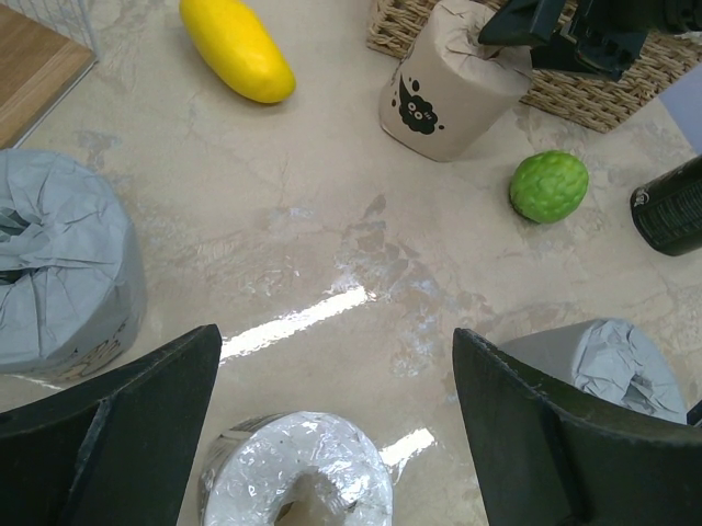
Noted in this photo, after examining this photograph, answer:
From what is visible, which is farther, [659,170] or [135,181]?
[659,170]

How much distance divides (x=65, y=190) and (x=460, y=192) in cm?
35.2

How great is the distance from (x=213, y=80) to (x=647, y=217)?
20.08 inches

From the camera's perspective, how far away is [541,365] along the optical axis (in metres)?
0.318

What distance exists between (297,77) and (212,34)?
9.7 cm

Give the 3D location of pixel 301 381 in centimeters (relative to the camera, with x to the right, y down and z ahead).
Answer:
(-4.5, 9.0, 33.5)

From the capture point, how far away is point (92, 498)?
77 millimetres

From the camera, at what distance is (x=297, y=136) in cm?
40.9

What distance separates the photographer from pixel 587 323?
315mm

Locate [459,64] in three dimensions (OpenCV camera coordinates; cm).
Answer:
(8.4, -16.8, 35.3)

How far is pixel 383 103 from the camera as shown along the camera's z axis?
43.7 cm

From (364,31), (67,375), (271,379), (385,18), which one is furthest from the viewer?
(364,31)

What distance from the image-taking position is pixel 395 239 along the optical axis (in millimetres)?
406

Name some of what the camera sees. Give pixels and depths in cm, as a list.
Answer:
- pale grey roll [60, 275]: 20.0 cm

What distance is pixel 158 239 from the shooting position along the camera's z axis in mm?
335

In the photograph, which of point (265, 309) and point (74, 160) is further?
point (265, 309)

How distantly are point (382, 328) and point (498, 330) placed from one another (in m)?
0.121

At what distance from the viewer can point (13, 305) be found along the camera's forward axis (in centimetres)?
19.1
